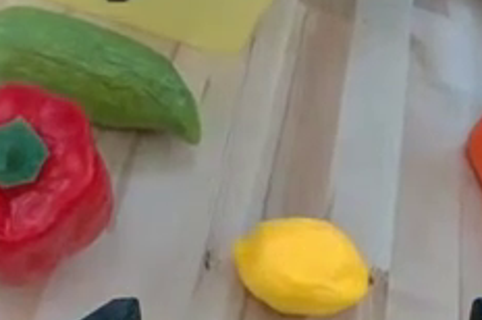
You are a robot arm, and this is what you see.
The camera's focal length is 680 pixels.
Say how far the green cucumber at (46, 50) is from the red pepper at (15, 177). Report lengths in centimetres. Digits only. 10.7
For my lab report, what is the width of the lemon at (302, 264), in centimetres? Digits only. 6.4
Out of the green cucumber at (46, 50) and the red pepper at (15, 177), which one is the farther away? green cucumber
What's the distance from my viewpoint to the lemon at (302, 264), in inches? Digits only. 12.8
